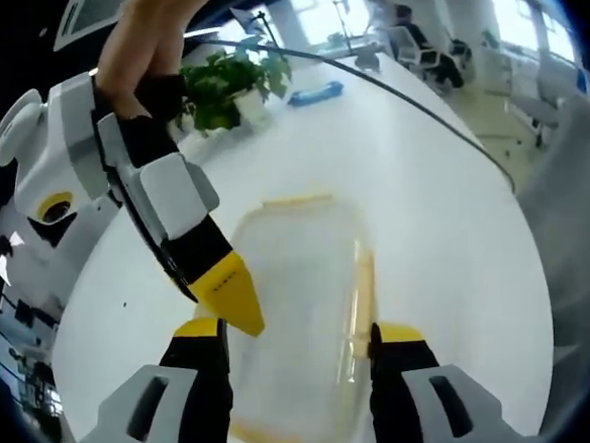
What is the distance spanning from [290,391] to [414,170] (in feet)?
0.945

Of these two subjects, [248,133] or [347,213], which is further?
[248,133]

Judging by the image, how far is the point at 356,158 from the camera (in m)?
0.313

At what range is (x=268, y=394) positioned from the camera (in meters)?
0.137

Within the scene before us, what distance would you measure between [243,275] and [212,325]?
0.109ft

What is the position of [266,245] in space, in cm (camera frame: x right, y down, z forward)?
(-3.5, 2.9, 25.7)

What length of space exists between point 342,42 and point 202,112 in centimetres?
339.2

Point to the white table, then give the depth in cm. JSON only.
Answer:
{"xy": [441, 211], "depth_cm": 19.5}

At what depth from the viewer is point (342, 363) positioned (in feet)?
0.458

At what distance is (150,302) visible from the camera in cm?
26.1

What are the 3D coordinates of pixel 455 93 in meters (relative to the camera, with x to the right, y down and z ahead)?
(2.213, -1.771, 1.941)

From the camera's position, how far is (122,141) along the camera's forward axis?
0.061 m

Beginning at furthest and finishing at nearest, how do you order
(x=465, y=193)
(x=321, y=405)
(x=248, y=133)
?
(x=248, y=133) → (x=465, y=193) → (x=321, y=405)

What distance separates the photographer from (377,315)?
0.515ft

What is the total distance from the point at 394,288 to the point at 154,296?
32.7 cm

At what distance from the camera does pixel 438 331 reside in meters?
0.125

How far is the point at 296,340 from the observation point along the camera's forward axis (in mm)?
167

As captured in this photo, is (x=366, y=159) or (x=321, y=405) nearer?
(x=321, y=405)
